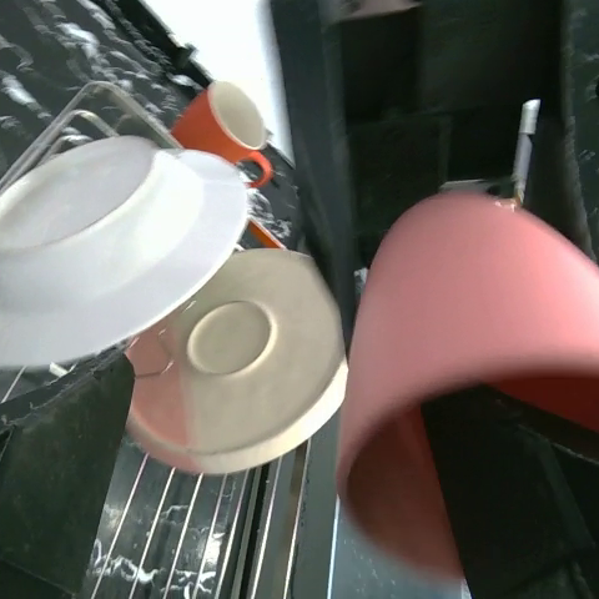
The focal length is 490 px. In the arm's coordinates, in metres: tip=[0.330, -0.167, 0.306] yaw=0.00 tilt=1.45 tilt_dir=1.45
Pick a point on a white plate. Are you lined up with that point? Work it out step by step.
White plate: pixel (10, 337)
Going straight down, the gripper lands at: (276, 367)
Gap right in the image ≈ -0.031 m
Gap up in the image ≈ 0.058 m
Image right, in the arm's axes = (cos(yaw), sin(yaw)) = (cos(0.00), sin(0.00)) = (1.000, 0.000)
Image up, in the arm's axes = (-sin(yaw), cos(yaw)) = (0.000, 1.000)
Move = gap right * image right + gap up * image up = -0.031 * (1.000, 0.000) + 0.058 * (0.000, 1.000) = (-0.031, 0.058) m
Goal = tip + move = (0.330, -0.167) + (-0.031, 0.058) = (0.299, -0.109) m
Distance to move = sqrt((-0.031)^2 + 0.058^2) = 0.066 m
Lined up (within 0.02 m)? 0.066 >= 0.02, so no
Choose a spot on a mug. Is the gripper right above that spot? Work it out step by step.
Mug: pixel (221, 124)
Going straight down, the gripper lands at: (276, 367)
Gap right in the image ≈ 0.098 m, after correcting for the viewing angle (in raw pixels, the point is left of the landing spot)
Gap up in the image ≈ 0.354 m
Image right, in the arm's axes = (cos(yaw), sin(yaw)) = (cos(0.00), sin(0.00)) = (1.000, 0.000)
Image up, in the arm's axes = (-sin(yaw), cos(yaw)) = (0.000, 1.000)
Move = gap right * image right + gap up * image up = 0.098 * (1.000, 0.000) + 0.354 * (0.000, 1.000) = (0.098, 0.354) m
Goal = tip + move = (0.330, -0.167) + (0.098, 0.354) = (0.428, 0.187) m
Distance to move = sqrt(0.098^2 + 0.354^2) = 0.367 m
Lined up (within 0.02 m)? 0.367 >= 0.02, so no
